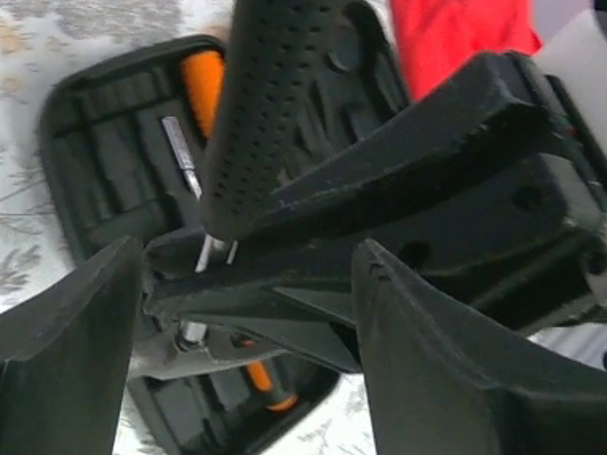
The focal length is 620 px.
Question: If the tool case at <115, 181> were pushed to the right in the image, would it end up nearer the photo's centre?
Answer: Yes

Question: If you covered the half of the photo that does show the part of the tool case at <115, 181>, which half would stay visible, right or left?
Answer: Right

